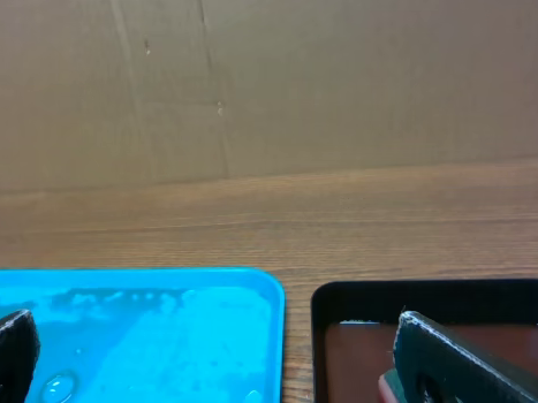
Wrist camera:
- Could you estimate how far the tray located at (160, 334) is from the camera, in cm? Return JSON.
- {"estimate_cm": 35}
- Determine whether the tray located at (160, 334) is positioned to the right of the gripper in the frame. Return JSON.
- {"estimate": false}
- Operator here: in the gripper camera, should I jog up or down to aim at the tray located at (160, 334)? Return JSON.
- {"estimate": "down"}
